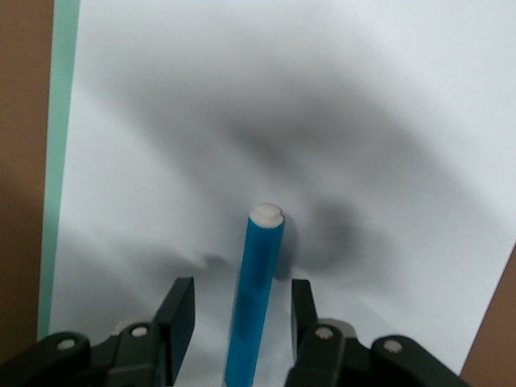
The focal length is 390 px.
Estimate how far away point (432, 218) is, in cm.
17.5
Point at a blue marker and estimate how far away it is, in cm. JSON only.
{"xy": [255, 304], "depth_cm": 18.0}
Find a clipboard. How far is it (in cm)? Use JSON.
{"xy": [369, 99], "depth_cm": 16.4}
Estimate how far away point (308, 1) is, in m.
0.157
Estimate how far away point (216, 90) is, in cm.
16.9
